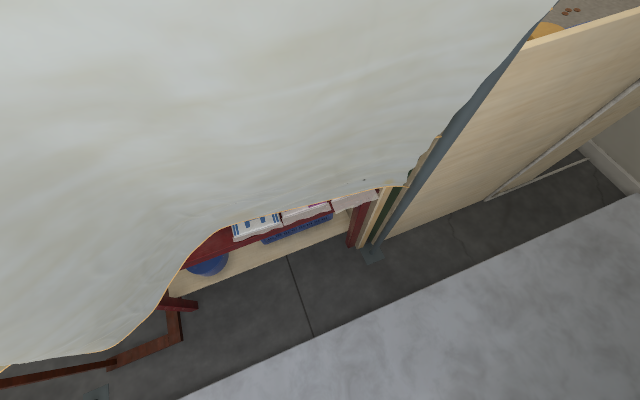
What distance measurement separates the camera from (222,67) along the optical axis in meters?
0.223

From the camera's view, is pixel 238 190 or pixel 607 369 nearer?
pixel 238 190

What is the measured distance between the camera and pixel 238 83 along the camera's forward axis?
247 millimetres

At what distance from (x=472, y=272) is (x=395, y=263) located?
0.410 metres

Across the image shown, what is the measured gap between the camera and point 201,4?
0.551 feet

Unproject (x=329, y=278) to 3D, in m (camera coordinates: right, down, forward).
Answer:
(0.055, 0.454, 1.448)

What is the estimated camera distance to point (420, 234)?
61.04 inches

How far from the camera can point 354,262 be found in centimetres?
148.5

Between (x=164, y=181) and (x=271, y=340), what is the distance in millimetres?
1167

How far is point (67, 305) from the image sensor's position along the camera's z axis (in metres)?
0.482

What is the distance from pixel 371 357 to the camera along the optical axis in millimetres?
1225

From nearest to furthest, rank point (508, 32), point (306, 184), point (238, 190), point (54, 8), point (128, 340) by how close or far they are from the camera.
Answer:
point (54, 8) < point (508, 32) < point (238, 190) < point (306, 184) < point (128, 340)

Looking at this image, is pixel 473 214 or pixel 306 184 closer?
pixel 306 184

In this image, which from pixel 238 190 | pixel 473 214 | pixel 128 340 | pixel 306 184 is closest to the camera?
pixel 238 190

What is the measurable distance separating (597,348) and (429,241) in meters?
0.885

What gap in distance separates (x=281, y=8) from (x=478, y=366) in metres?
1.590

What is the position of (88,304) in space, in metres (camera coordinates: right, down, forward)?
(-0.488, 0.220, 0.528)

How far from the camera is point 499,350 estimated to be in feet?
4.020

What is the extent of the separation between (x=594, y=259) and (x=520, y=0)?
1817 mm

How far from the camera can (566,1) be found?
1025mm

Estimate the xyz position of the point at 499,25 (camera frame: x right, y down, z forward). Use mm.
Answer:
(220, -214, 307)

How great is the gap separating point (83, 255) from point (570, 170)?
2513 millimetres

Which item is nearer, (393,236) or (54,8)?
(54,8)
